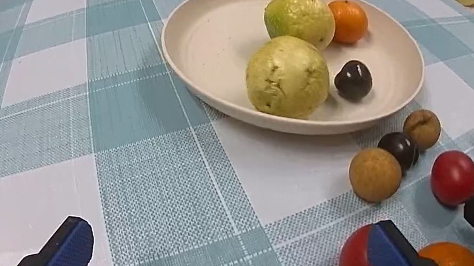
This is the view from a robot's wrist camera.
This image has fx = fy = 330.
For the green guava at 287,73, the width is five centimetres.
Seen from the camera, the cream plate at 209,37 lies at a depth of twenty-six centimetres.
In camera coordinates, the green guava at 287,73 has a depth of seventeen centimetres.
